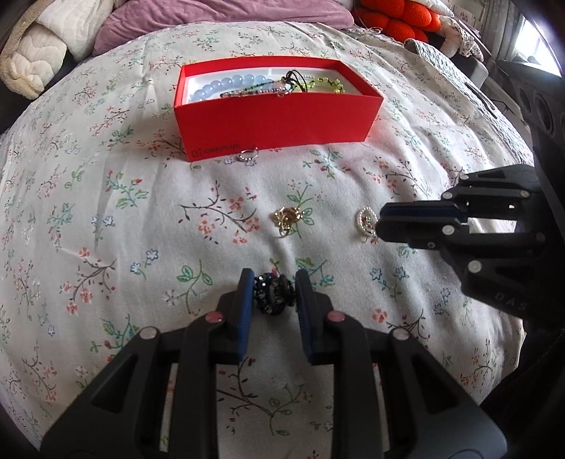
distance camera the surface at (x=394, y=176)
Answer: Approximately 6.9 inches
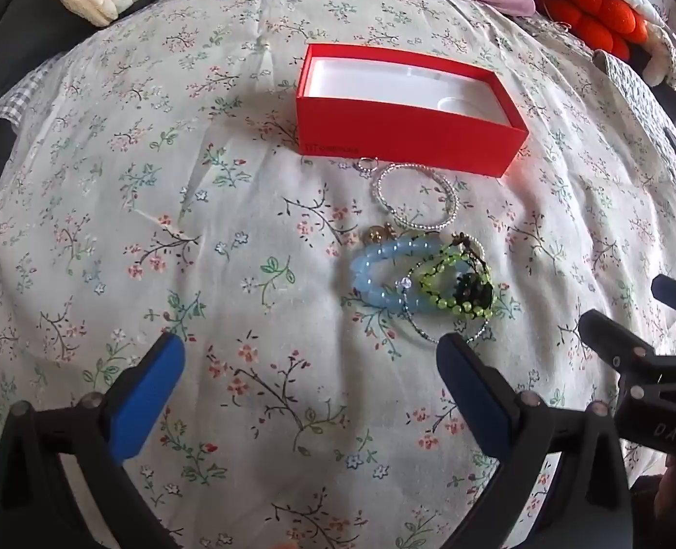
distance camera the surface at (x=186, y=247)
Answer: Approximately 7.1 inches
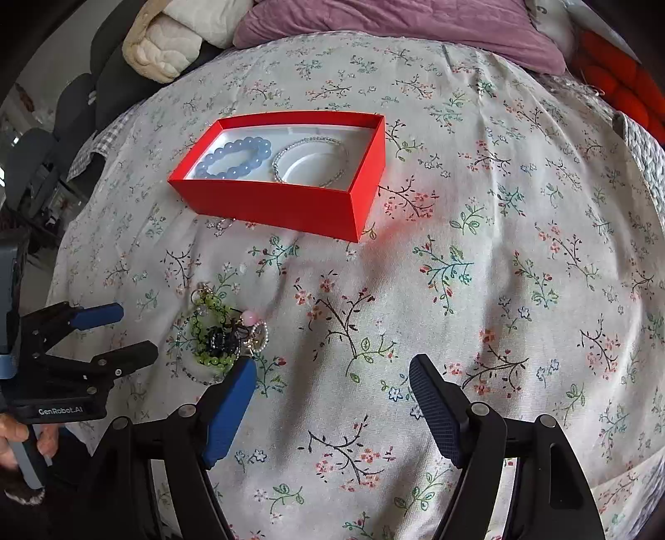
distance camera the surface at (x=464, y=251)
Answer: Approximately 6.7 inches
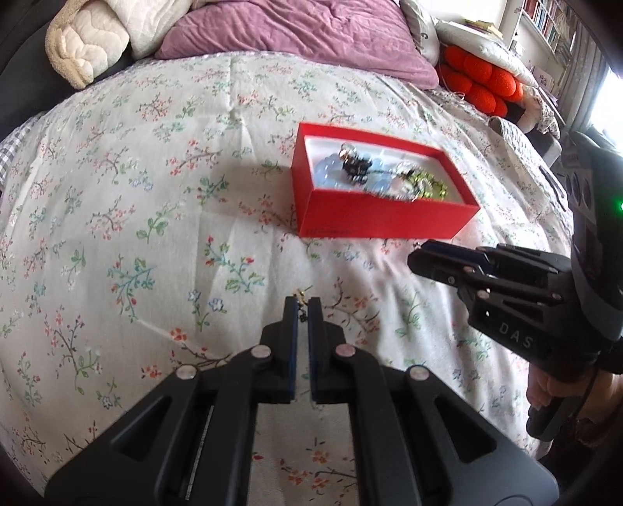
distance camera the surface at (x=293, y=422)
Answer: Approximately 4.6 inches
